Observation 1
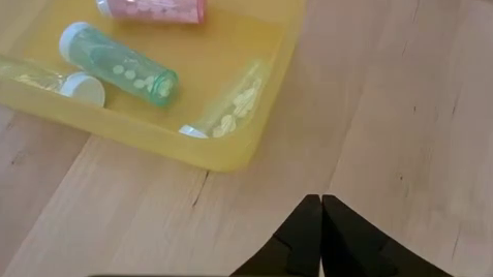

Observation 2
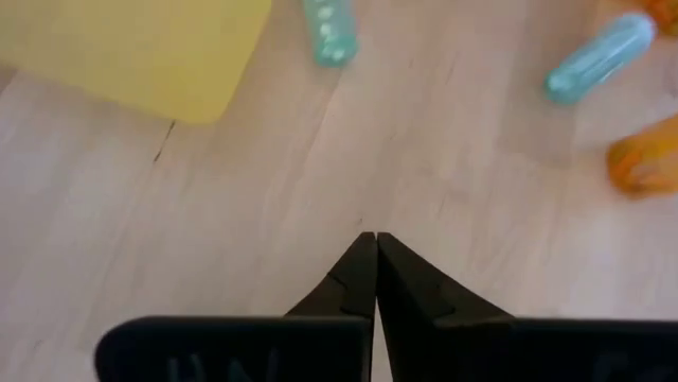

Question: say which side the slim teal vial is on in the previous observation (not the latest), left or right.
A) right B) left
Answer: B)

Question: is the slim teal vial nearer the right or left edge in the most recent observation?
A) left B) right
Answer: B)

